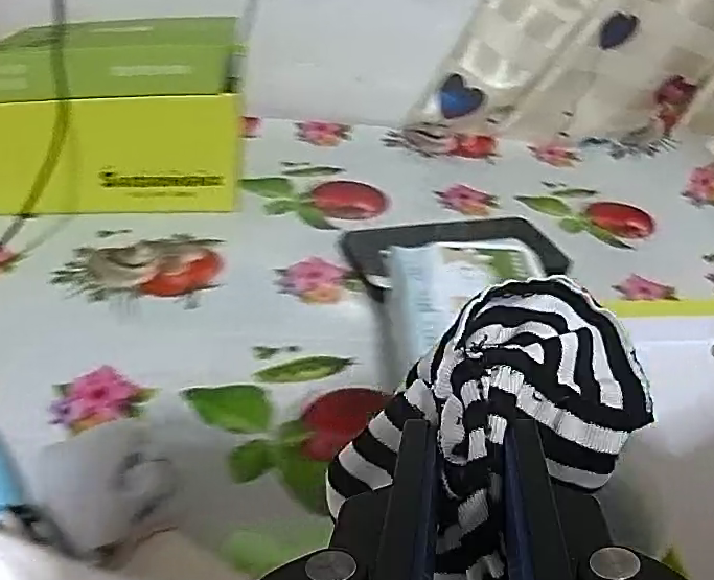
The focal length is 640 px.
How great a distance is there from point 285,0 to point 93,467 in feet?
1.629

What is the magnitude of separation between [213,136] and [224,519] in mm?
284

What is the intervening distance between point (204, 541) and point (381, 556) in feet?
0.684

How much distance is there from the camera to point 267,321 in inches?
15.42

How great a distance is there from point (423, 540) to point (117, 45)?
1.398ft

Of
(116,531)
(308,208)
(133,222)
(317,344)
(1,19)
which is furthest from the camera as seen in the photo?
(1,19)

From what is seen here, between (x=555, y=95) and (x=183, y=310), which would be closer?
(x=183, y=310)

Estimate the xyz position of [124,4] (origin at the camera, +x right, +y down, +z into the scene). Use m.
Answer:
(-0.241, -0.278, 0.569)

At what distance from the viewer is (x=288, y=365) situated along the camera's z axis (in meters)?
0.363

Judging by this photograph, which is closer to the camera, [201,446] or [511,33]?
[201,446]

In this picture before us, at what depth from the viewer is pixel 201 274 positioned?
1.398ft

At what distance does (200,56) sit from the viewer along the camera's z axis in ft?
1.390

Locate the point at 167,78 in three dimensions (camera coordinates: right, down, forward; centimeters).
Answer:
(-13.8, -14.7, 42.6)

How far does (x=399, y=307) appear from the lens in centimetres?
33.2

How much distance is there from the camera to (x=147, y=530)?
21.8cm

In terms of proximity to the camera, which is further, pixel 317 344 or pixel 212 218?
pixel 212 218

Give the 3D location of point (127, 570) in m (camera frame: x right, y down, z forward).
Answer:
(-0.085, 0.098, 0.204)

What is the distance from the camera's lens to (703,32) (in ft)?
1.753

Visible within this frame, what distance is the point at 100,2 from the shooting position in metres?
0.566

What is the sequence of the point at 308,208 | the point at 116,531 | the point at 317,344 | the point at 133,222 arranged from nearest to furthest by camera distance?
the point at 116,531, the point at 317,344, the point at 133,222, the point at 308,208

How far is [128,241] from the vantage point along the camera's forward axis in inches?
17.75

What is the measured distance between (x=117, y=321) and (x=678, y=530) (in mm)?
338

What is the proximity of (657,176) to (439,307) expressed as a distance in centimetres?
40.5
